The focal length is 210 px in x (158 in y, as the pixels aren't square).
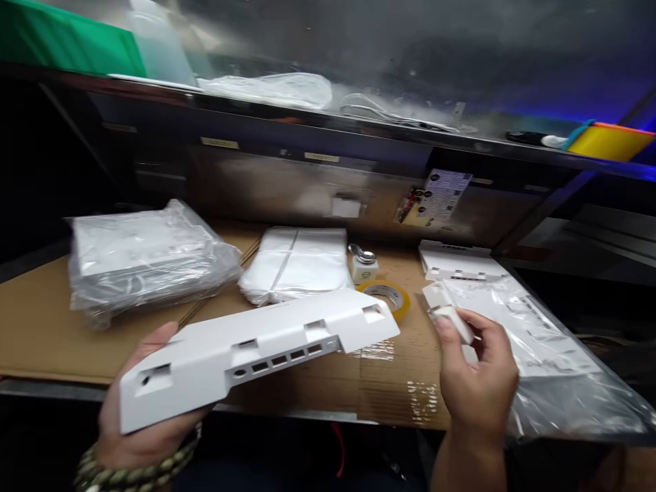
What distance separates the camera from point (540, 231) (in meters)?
0.662

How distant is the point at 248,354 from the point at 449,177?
553 millimetres

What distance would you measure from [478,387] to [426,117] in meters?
0.552

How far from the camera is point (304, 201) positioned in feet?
2.416

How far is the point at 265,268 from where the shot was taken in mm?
478

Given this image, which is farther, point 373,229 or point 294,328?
point 373,229

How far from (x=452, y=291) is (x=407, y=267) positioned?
171 mm

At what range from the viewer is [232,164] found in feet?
2.288

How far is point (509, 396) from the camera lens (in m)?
0.159

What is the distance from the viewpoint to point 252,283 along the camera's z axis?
1.434ft

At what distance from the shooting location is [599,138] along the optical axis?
280mm

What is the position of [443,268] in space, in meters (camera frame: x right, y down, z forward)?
(0.298, 0.077, 0.513)

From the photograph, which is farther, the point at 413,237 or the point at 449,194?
the point at 413,237

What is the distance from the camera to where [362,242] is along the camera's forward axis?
62.2cm

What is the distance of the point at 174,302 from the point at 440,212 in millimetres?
627

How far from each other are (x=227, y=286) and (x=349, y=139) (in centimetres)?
51.0

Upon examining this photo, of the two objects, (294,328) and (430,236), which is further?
(430,236)

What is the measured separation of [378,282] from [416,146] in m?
0.454

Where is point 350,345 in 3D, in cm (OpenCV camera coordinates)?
(2.3, 12.9, 20.8)

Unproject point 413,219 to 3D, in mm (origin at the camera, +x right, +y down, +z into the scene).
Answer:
(238, -99, 566)

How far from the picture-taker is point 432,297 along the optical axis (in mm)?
420
